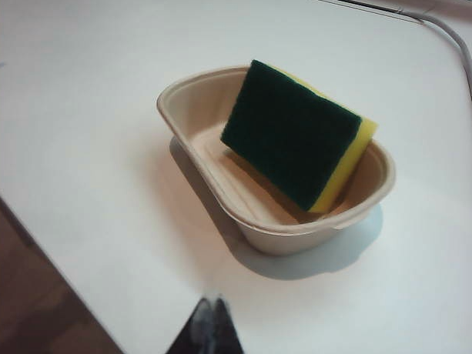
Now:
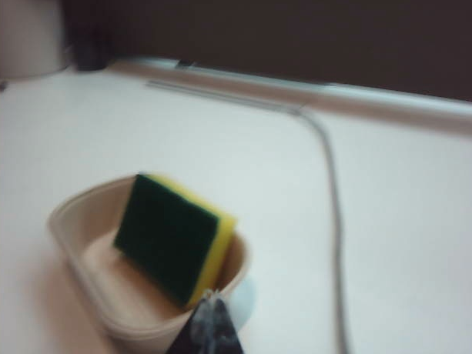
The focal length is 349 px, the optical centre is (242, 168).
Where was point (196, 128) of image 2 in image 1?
[300, 26]
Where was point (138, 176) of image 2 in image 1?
[253, 63]
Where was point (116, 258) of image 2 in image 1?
[221, 153]
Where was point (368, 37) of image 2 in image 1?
out of view
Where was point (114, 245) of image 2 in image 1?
[221, 139]
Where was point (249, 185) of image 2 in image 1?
[365, 95]
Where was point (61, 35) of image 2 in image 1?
out of view
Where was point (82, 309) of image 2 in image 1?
[189, 199]
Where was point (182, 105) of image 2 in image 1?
[282, 0]
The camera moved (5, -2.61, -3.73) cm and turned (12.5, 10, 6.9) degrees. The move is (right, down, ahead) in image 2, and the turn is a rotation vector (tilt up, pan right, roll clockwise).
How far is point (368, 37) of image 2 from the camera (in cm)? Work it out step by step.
Same point in image 1: out of view, so can't triangulate
Estimated depth ≈ 63.9 cm
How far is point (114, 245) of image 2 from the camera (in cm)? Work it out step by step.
Same point in image 1: (221, 139)
Lens distortion: small
Without the rotation = (221, 139) rotated by (-12.5, -10, -6.9) degrees = (159, 222)
Shift in x = 159 − 114 = 45 px
Pixels from centre = 159 − 242 = -83 px
Depth = (focal length × move right − pixels from centre × move ahead) ÷ shift = (349 × 5 − (-83) × (-3.73)) ÷ 45 = (1745 − 309.59) ÷ 45 = 1435.41 ÷ 45 = 31.9 cm
